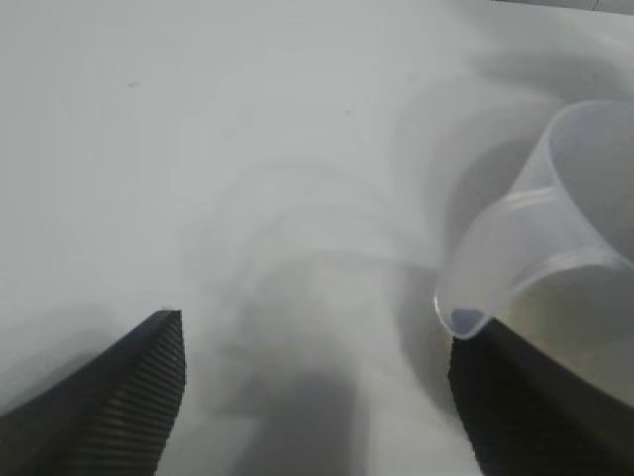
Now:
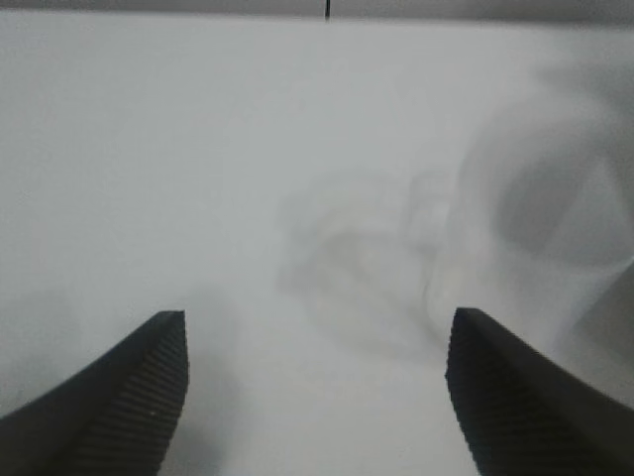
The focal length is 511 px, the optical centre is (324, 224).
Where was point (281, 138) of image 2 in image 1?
[119, 203]
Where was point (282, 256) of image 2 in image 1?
hidden
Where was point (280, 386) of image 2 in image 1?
out of view
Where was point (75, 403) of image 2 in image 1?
on the gripper
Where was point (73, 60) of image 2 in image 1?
out of view
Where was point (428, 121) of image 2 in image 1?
[345, 169]
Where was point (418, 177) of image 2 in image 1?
[344, 260]
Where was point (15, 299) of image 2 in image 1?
out of view
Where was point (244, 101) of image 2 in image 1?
[48, 138]
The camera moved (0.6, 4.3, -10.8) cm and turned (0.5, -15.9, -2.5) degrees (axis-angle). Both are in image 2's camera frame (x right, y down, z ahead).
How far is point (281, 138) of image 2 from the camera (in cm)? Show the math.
Match in image 1: (119, 203)
Lens distortion: small
Corrected for the turn = (119, 203) rotated by (-0.5, 15.9, 2.5) degrees = (272, 203)
Disparity in y = 203 - 138 = 65 px
Pixels from centre = 203 - 224 = -21 px
Depth = (focal length * move down - pixels from centre * move ahead) / disparity = (511 * 4.3 - (-21) * (-10.8)) / 65 = (2197.3 - 226.8) / 65 = 1970.5 / 65 = 30.3 cm
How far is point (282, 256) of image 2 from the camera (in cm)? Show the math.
Match in image 1: hidden, so can't triangulate
Depth by eye ≈ 26.3 cm
